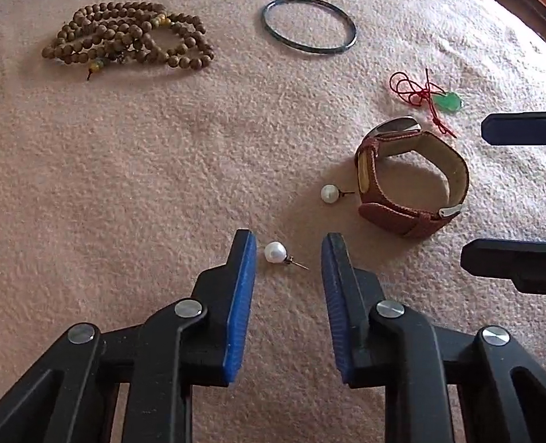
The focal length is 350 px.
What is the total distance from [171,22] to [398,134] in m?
0.16

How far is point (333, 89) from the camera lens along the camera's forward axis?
0.637 ft

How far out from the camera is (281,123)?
0.583 ft

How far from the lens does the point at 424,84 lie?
0.21 metres

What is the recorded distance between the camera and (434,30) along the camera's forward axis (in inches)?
9.60

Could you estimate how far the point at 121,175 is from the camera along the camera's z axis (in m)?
0.15

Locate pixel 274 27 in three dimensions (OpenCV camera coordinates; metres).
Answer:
(0.000, -0.129, 0.212)

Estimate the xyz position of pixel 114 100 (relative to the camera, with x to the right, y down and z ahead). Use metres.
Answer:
(-0.087, -0.062, 0.169)

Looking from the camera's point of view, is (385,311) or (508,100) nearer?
(385,311)

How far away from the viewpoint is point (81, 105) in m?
0.17

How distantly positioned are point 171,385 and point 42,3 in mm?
297

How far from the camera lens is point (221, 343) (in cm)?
7.7

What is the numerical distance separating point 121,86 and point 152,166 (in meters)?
0.06

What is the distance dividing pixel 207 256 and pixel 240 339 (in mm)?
65

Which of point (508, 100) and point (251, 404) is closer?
point (251, 404)

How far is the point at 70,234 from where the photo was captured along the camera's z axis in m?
0.14

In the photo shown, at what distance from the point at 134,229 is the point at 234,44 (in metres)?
0.13

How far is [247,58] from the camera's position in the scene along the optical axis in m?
0.20

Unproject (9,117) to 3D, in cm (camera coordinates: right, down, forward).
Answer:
(-15.2, -5.0, 15.4)

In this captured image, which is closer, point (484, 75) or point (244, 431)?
point (244, 431)

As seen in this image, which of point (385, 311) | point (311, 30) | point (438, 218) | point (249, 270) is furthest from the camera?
point (311, 30)

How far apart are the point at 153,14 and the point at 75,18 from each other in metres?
0.05

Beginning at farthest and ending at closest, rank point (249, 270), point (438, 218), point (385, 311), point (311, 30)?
point (311, 30)
point (438, 218)
point (249, 270)
point (385, 311)
